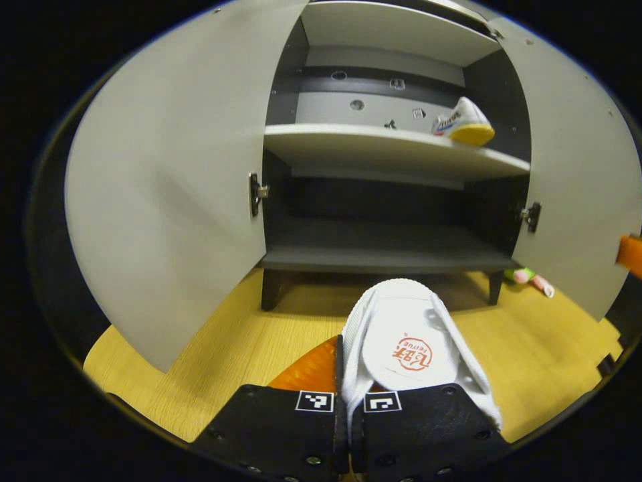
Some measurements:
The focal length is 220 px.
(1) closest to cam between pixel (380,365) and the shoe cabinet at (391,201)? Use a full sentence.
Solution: In the depth comparison of pixel (380,365) and the shoe cabinet at (391,201), the closer one is pixel (380,365).
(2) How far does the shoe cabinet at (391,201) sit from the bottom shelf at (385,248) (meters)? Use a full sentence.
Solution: Measured in 3D, the distance from the bottom shelf at (385,248) to the shoe cabinet at (391,201) is 0.24 m.
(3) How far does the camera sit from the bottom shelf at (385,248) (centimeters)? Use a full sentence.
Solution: The camera sees the bottom shelf at (385,248) at a depth of 35 cm.
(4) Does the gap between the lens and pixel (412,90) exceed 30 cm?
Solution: Yep.
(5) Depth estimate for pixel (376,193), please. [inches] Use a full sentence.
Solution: Pixel (376,193) has a depth from the camera of 21 in.
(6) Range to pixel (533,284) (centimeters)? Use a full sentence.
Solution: In camera coordinates, pixel (533,284) has a depth of 37 cm.
